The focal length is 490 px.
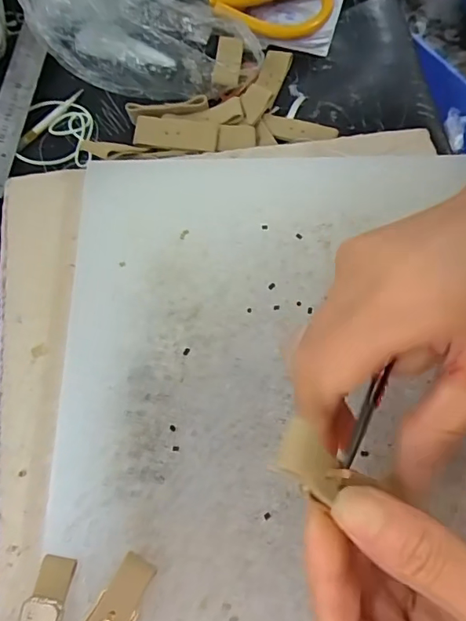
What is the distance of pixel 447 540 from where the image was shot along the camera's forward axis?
0.140m

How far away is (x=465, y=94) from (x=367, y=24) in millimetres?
858

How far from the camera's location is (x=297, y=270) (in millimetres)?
285

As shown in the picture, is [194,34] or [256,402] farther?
[194,34]

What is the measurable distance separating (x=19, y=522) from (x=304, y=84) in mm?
371

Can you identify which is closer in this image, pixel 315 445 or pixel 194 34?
pixel 315 445

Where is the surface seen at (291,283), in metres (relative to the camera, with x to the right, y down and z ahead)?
(0.034, -0.016, 0.282)

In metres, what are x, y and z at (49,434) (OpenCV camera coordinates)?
(-0.102, 0.069, 0.272)

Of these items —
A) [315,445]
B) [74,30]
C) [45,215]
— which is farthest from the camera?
[74,30]

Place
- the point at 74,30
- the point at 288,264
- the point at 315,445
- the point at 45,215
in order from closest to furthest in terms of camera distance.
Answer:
the point at 315,445, the point at 288,264, the point at 45,215, the point at 74,30

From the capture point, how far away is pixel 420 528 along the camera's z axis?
143mm

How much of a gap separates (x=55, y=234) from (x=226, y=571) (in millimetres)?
225

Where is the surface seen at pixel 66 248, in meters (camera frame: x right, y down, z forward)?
(-0.108, -0.040, 0.316)

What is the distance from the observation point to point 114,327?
272mm

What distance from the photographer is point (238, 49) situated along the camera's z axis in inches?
15.67

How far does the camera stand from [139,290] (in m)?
0.280

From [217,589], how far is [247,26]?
396 mm

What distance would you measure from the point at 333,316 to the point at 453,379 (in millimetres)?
48

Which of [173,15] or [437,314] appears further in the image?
[173,15]

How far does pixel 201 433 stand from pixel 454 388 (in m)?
0.128

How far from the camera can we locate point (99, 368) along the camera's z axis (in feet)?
0.862

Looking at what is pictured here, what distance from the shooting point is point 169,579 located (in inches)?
8.93

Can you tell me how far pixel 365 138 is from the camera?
1.134 ft
